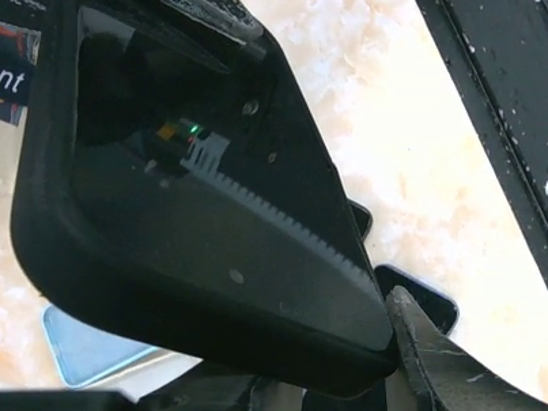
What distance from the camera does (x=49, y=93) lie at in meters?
0.095

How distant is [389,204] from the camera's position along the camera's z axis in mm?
397

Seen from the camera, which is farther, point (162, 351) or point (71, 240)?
point (162, 351)

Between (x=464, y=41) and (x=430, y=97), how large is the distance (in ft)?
0.164

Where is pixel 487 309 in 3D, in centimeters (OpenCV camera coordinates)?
(15.3, 7.5, 36.4)

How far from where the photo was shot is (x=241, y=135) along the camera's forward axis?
132 millimetres

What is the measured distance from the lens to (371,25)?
422mm

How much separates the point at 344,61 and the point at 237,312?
0.368 metres

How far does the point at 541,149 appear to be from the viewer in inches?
14.36

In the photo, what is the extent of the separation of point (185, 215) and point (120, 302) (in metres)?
0.023

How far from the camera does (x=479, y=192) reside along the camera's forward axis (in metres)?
0.377

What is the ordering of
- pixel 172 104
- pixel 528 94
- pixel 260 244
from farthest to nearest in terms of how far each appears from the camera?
pixel 528 94 > pixel 172 104 > pixel 260 244

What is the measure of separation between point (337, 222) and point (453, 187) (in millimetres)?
283

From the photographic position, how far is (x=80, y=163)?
0.295 feet

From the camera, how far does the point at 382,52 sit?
415 mm

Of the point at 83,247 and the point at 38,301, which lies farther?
the point at 38,301

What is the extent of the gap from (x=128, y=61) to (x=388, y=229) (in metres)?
0.296

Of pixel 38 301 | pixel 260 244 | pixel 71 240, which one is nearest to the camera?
pixel 71 240

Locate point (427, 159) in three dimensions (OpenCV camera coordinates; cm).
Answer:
(11.6, -3.4, 39.3)

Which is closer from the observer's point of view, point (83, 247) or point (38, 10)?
point (83, 247)

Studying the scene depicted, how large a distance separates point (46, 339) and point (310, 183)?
414 millimetres

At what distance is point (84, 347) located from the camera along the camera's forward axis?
456 mm

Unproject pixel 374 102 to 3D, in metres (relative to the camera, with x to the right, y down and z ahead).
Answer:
(0.079, -0.080, 0.412)
